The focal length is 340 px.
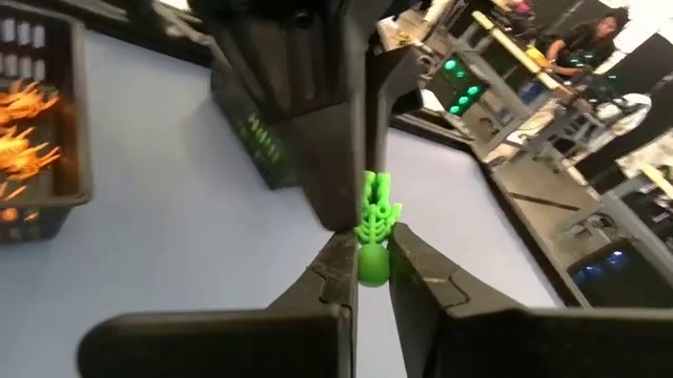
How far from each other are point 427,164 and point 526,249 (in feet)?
0.603

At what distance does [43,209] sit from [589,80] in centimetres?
373.4

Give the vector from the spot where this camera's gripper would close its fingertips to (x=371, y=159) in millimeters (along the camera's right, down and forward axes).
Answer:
(1, -28, 4)

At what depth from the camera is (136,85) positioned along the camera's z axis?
29.3cm

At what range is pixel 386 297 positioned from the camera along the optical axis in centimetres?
29.0

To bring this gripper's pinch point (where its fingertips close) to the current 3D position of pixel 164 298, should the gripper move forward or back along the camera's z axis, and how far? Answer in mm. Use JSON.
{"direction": "forward", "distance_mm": 89}

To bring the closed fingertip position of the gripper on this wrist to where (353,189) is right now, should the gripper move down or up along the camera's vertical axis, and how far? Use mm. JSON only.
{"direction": "up", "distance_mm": 18}

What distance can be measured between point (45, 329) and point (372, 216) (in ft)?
0.558

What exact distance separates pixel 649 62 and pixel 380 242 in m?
4.053

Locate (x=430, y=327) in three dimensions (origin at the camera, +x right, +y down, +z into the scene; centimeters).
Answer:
(1.8, 2.7, 6.5)

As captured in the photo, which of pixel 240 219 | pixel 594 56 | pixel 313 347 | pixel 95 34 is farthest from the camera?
pixel 594 56

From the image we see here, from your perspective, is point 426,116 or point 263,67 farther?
point 426,116

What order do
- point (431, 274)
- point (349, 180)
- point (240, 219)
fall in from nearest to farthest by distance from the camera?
point (431, 274) < point (349, 180) < point (240, 219)

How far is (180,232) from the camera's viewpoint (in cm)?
23.0

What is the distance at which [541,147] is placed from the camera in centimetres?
346.1

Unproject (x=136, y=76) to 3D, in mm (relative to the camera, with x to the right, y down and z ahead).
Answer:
(-176, -98, 300)

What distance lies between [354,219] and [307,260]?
7.04 inches

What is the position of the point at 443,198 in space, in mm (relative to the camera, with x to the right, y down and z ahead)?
(141, 16, 450)

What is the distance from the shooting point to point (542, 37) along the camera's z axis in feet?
10.631

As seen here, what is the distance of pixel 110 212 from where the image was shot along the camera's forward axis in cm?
21.3

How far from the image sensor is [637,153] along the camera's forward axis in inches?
121.12

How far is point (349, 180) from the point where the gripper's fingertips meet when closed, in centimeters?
2.3

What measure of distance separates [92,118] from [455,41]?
12.385ft

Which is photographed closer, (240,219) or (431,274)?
(431,274)

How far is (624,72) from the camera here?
3019 millimetres

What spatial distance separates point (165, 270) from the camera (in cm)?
20.8

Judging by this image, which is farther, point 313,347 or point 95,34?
point 95,34
